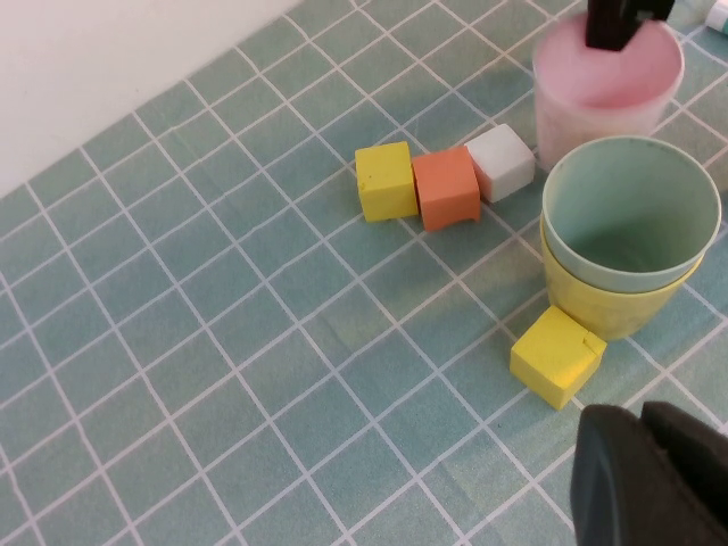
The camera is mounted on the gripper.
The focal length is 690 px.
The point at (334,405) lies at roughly 16.5 in from the camera.
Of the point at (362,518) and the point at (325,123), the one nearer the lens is the point at (362,518).
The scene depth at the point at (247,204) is 20.0 in.
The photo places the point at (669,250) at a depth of 14.8 in.
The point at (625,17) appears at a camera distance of 15.3 in.
